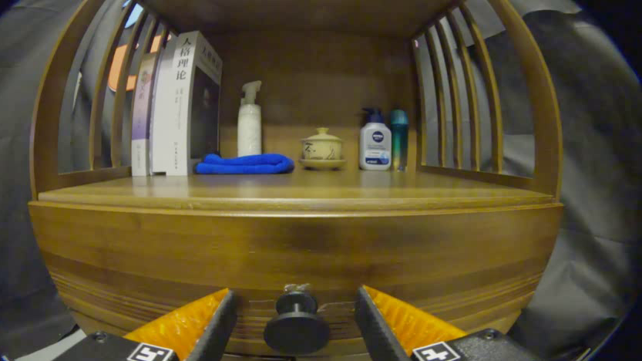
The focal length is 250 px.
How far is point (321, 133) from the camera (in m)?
0.429
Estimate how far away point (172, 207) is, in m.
0.145
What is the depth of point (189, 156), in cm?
33.1
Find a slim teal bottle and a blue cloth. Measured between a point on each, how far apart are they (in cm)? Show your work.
Slim teal bottle: at (400, 120), depth ~ 44.3 cm
Blue cloth: at (256, 163), depth ~ 35.0 cm
Difference in the image plane ~ 28.7 cm
Depth difference = 44.3 - 35.0 = 9.3 cm
Straight-line distance = sqrt(difference in the image plane**2 + depth difference**2) = sqrt(28.7**2 + 9.3**2) = 30.2 cm
